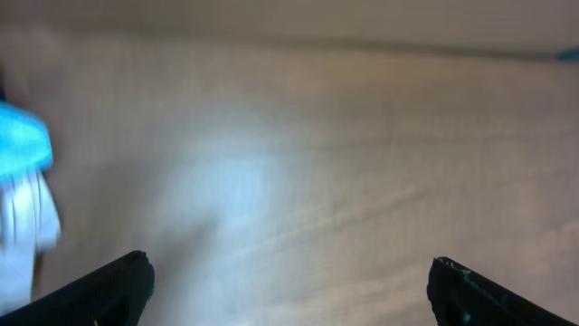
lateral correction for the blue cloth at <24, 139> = left by 0.228 metres
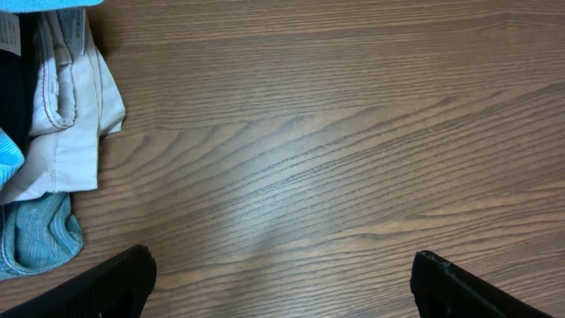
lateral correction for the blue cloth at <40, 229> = left by 0.169 metres
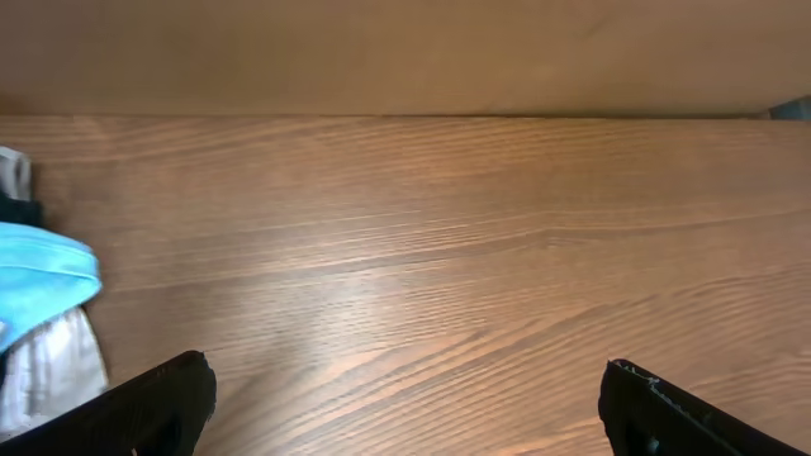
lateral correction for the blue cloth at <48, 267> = left by 0.232 metres
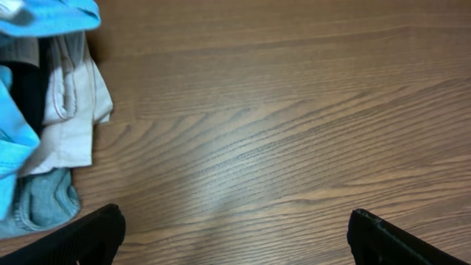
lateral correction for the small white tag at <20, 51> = left by 0.176 metres
